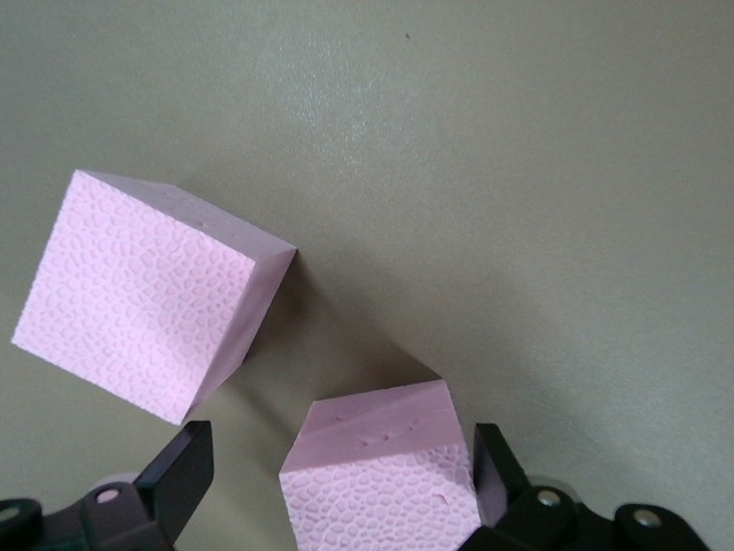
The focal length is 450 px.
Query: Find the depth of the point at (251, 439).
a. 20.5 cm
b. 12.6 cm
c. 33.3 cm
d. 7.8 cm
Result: a. 20.5 cm
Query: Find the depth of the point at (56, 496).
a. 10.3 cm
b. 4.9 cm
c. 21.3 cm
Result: c. 21.3 cm
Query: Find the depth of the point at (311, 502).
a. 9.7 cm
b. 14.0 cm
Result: b. 14.0 cm
